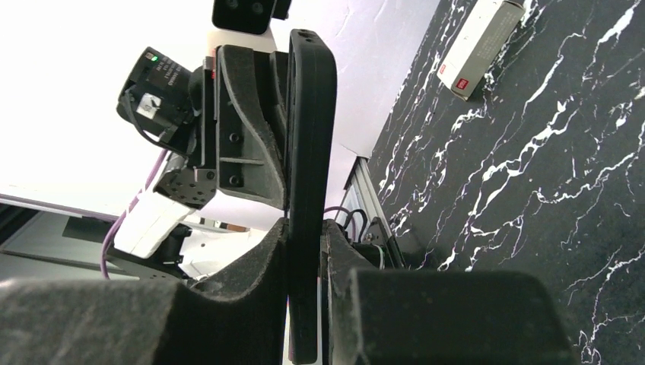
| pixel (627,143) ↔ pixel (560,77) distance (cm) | 9.8 |
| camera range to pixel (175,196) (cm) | 37.6 |
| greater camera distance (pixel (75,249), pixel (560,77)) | pixel (75,249) |
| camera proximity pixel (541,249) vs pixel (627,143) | pixel (627,143) |
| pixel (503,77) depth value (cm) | 38.0 |
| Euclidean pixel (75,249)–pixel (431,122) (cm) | 339.9 |
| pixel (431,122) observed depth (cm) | 51.2 |
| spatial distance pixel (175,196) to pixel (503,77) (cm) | 40.2 |
